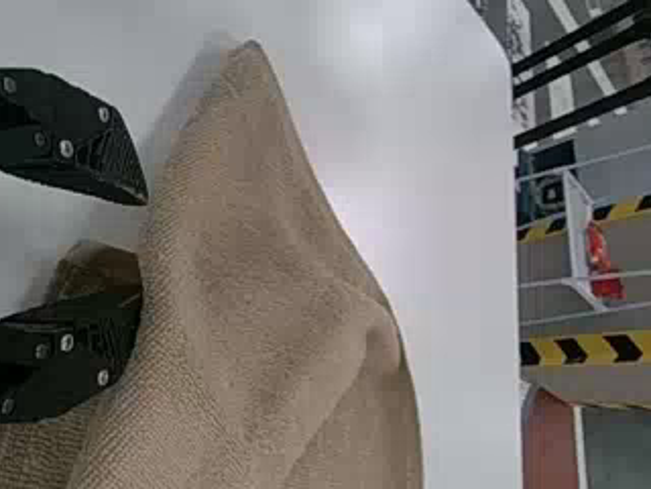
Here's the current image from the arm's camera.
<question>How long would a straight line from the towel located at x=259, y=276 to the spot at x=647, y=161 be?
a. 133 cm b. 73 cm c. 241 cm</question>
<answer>c</answer>
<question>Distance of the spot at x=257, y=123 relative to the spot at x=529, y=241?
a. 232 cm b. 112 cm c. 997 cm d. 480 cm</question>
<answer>a</answer>
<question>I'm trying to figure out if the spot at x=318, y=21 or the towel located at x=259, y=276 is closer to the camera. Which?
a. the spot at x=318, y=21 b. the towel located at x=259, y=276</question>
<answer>b</answer>
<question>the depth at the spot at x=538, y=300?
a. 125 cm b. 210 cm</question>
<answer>b</answer>
